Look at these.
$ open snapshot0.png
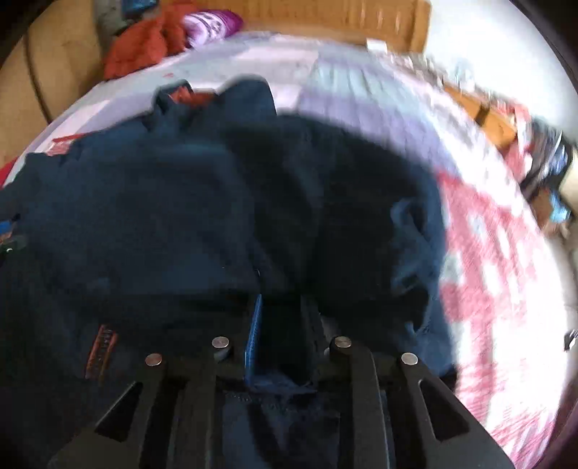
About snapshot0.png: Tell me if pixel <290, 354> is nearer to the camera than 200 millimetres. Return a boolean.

True

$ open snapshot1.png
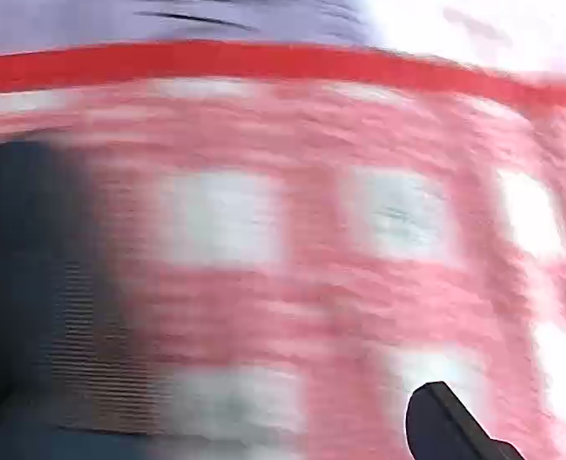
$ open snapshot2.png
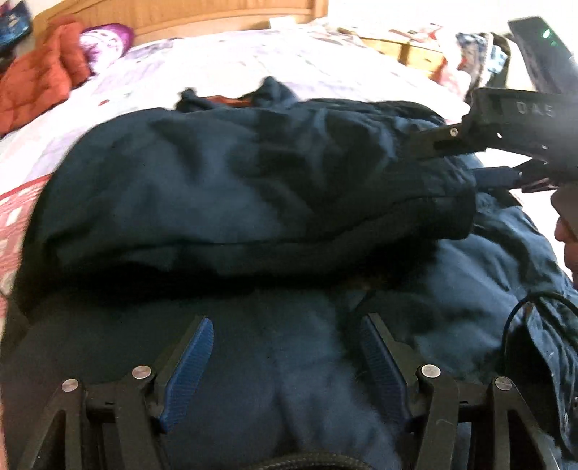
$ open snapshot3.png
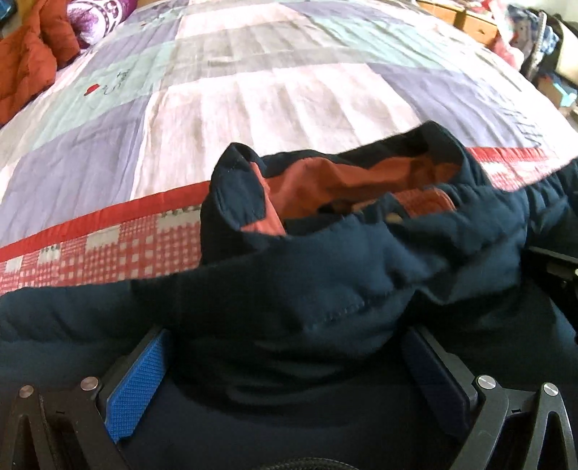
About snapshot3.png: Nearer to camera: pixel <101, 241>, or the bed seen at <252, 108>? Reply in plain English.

For pixel <101, 241> versus the bed seen at <252, 108>, closer to the camera is pixel <101, 241>.

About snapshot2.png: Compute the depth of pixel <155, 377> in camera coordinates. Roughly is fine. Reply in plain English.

The range from the camera to pixel <155, 377> is 63 millimetres.

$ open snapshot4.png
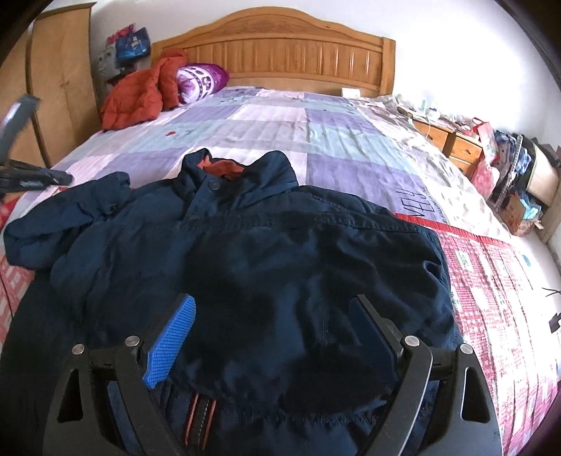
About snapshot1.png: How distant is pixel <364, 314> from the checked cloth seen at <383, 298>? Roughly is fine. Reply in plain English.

distance from the checked cloth seen at <383, 298> to pixel <364, 314> is roughly 12 millimetres

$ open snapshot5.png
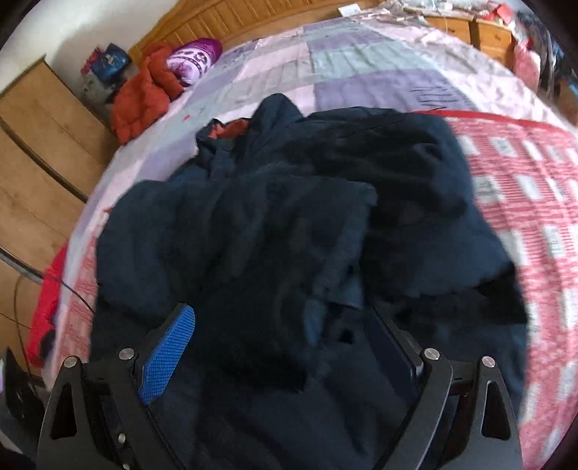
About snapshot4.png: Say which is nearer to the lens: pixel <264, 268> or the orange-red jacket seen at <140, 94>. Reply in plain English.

Measured from the camera, the closer of pixel <264, 268> and the orange-red jacket seen at <140, 94> is pixel <264, 268>.

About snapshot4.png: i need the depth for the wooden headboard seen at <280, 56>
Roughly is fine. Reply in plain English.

The camera's distance to the wooden headboard seen at <280, 56> comes out to 1227 millimetres.

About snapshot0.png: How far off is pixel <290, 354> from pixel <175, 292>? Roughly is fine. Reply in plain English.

A string stretched from pixel <175, 292> to pixel <290, 354> would measure 74 millimetres.

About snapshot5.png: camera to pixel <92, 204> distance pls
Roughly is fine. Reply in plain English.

The camera is separated from pixel <92, 204> by 827 millimetres.

